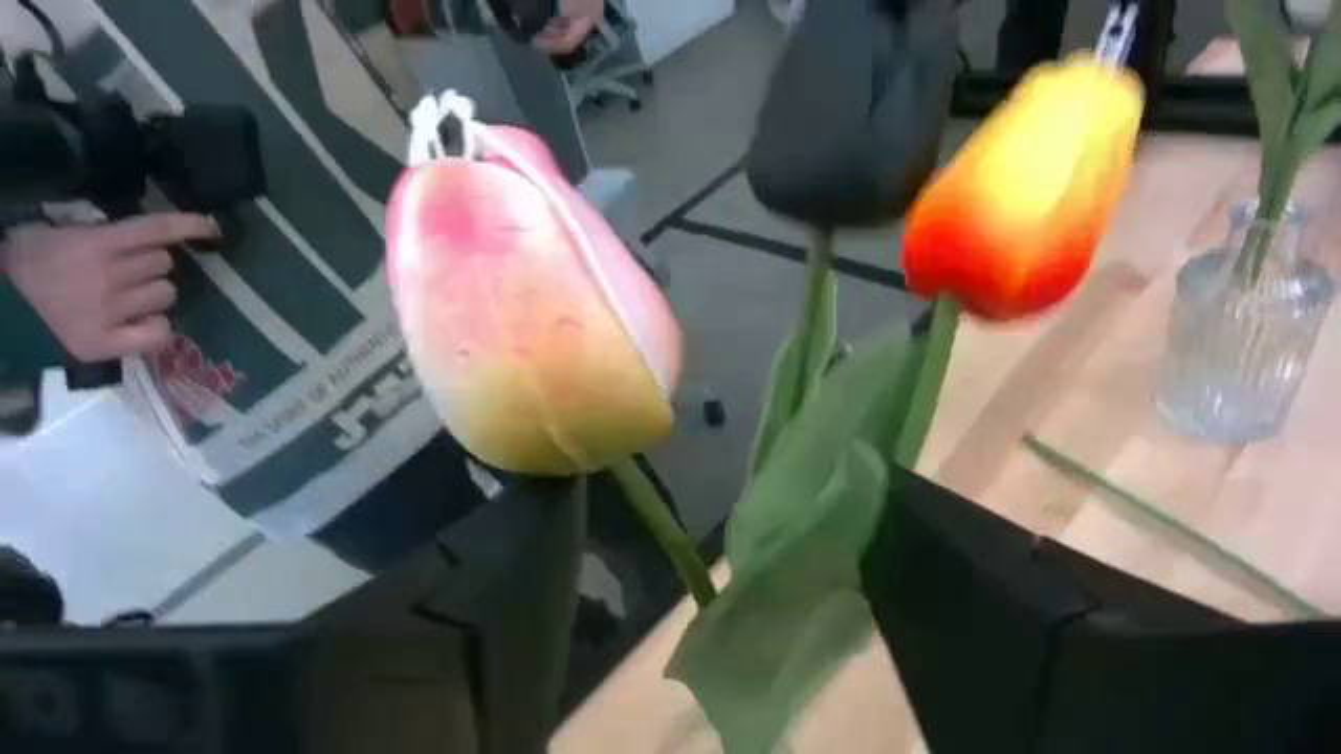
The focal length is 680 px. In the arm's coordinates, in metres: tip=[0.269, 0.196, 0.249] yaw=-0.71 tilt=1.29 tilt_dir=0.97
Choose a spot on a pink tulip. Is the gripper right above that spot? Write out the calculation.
Pink tulip: pixel (533, 315)
Spot straight below the gripper: (733, 487)
Error right in the picture: about -0.014 m
Error up in the picture: about -0.003 m
Picture right, in the arm's axes = (cos(yaw), sin(yaw)) = (cos(-0.71), sin(-0.71)) = (0.758, -0.652)
Picture up, in the arm's axes = (-sin(yaw), cos(yaw)) = (0.652, 0.758)
Move = error right * picture right + error up * picture up = -0.014 * (0.758, -0.652) + (-0.003) * (0.652, 0.758) = (-0.013, 0.007) m
New position = tip + move = (0.269, 0.196) + (-0.013, 0.007) = (0.256, 0.203) m
Distance to move = sqrt((-0.013)^2 + 0.007^2) = 0.015 m
Lined up (within 0.02 m)? 0.015 < 0.02, so yes
